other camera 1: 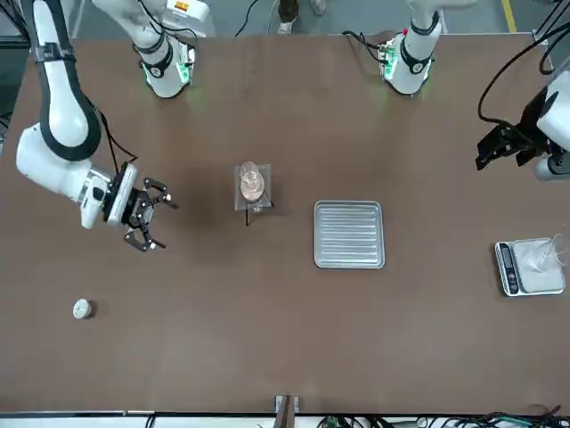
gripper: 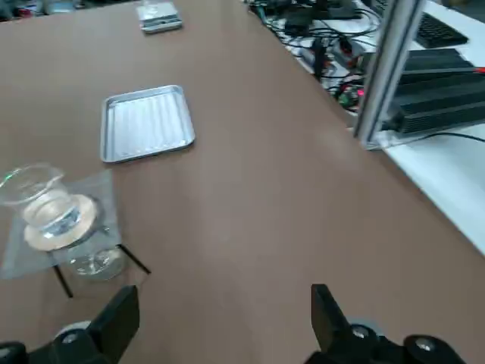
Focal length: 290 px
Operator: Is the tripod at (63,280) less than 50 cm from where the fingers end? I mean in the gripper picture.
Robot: Yes
